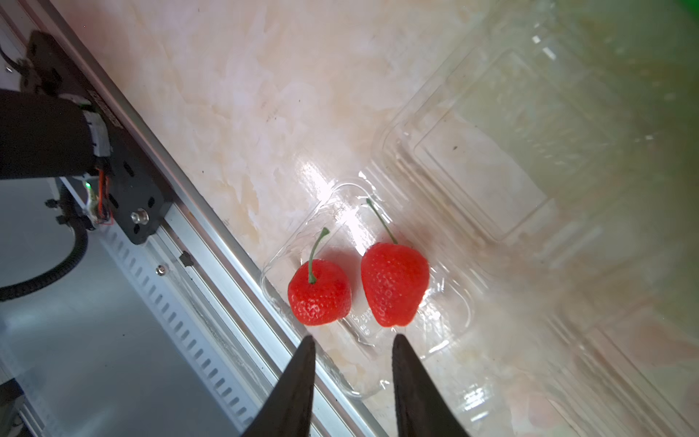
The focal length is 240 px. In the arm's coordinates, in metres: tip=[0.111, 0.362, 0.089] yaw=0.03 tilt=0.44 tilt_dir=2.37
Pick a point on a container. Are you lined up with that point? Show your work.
Container: pixel (530, 173)
Going straight down, the gripper lands at: (373, 304)
Offset right in the picture ~ 0.075 m
Offset up in the picture ~ 0.066 m
Picture right, in the arm's axes = (cos(yaw), sin(yaw)) = (cos(0.03), sin(0.03)) = (1.000, 0.030)
Picture up, in the arm's axes = (-sin(yaw), cos(yaw)) = (-0.030, 1.000)
Move = offset right * picture right + offset up * picture up = 0.075 * (1.000, 0.030) + 0.066 * (-0.030, 1.000) = (0.073, 0.068) m
Target = tip + move = (0.111, 0.362) + (0.073, 0.068) = (0.184, 0.430) m
Length of the move = sqrt(0.073**2 + 0.068**2) = 0.100 m
Lined up (within 0.02 m)? 0.100 >= 0.02, so no
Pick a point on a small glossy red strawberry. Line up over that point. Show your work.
Small glossy red strawberry: pixel (319, 286)
Going straight down, the gripper lands at: (373, 304)
Offset right in the picture ~ -0.034 m
Offset up in the picture ~ 0.003 m
Picture right, in the arm's axes = (cos(yaw), sin(yaw)) = (cos(0.03), sin(0.03)) = (1.000, 0.030)
Picture up, in the arm's axes = (-sin(yaw), cos(yaw)) = (-0.030, 1.000)
Move = offset right * picture right + offset up * picture up = -0.034 * (1.000, 0.030) + 0.003 * (-0.030, 1.000) = (-0.034, 0.002) m
Target = tip + move = (0.111, 0.362) + (-0.034, 0.002) = (0.077, 0.364) m
Length of the move = sqrt((-0.034)**2 + 0.002**2) = 0.034 m
Lined up before moving (within 0.02 m)? 0.034 >= 0.02, so no
